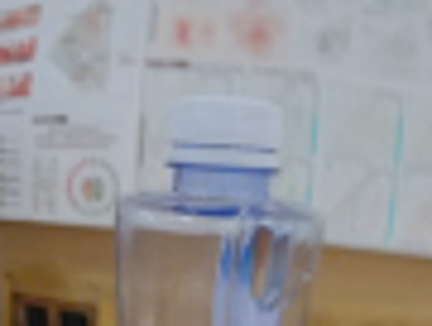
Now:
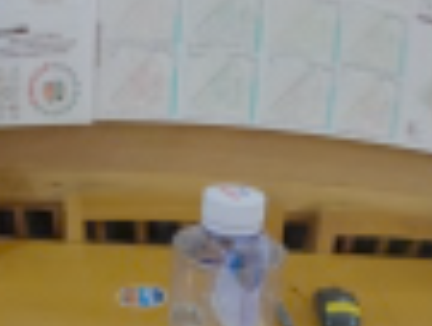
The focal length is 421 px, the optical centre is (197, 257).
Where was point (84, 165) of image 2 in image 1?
[123, 271]
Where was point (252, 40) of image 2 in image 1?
[306, 142]
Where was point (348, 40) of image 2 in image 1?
[410, 141]
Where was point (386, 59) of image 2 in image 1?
out of view
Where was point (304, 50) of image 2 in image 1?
[364, 153]
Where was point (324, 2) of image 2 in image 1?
[384, 97]
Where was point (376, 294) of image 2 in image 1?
out of view
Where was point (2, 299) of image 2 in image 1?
out of view
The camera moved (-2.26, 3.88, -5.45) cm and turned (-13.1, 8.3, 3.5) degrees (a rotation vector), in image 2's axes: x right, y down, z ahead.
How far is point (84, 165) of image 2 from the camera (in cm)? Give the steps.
Match in image 1: (123, 271)
Lens distortion: too large to triangulate
Estimated depth ≈ 66.9 cm
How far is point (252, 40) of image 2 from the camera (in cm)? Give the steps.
Match in image 1: (306, 142)
Lens distortion: too large to triangulate
Estimated depth ≈ 56.9 cm
